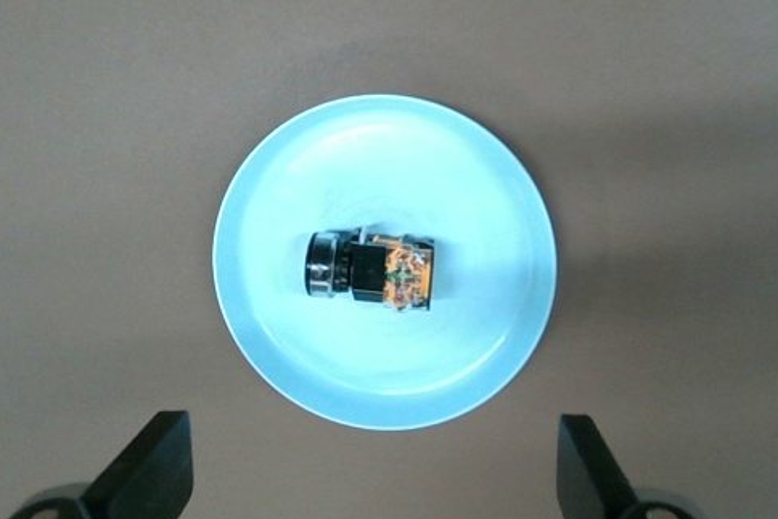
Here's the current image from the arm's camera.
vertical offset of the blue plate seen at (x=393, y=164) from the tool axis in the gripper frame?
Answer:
2.9 inches up
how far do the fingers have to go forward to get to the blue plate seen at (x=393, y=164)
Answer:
About 7.3 inches
